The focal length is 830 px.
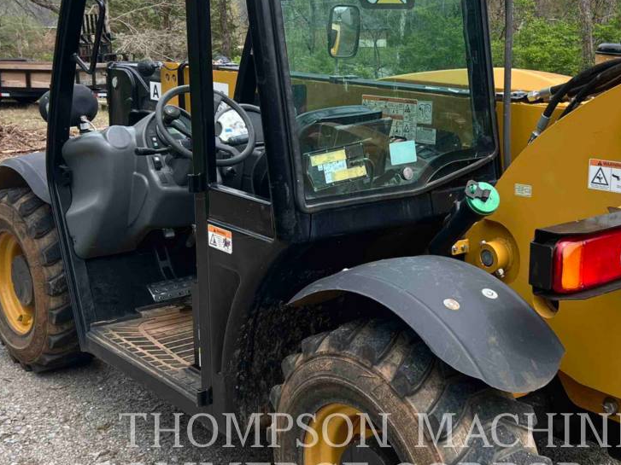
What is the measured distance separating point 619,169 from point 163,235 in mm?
2592

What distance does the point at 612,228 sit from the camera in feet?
6.57

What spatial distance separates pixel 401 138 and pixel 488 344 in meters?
0.86

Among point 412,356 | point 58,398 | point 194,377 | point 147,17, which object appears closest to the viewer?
point 412,356

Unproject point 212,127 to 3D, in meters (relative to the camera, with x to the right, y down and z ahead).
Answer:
(-0.32, -0.35, 2.79)

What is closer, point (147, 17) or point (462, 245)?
point (462, 245)

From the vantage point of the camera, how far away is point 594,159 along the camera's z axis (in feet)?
7.31

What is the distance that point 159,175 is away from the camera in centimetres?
384

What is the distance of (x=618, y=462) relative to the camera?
3.27m

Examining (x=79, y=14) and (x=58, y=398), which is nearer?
(x=79, y=14)

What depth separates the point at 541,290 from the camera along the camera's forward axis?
6.72 feet

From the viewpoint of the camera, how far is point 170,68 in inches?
197

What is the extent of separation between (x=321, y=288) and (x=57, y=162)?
2.04m

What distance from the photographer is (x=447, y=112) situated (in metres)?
2.82

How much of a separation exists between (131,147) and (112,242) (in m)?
0.47

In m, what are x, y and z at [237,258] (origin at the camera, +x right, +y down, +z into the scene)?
(-0.24, 0.08, 2.75)

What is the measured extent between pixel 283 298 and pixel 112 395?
1.73 meters

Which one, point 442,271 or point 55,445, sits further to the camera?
point 55,445

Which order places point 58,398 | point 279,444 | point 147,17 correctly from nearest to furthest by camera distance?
1. point 279,444
2. point 58,398
3. point 147,17

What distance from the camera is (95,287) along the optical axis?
401 centimetres

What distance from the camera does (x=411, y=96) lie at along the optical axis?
9.01 ft

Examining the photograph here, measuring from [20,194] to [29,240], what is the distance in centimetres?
34

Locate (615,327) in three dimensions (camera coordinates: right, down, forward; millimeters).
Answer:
(852, 266, 2243)
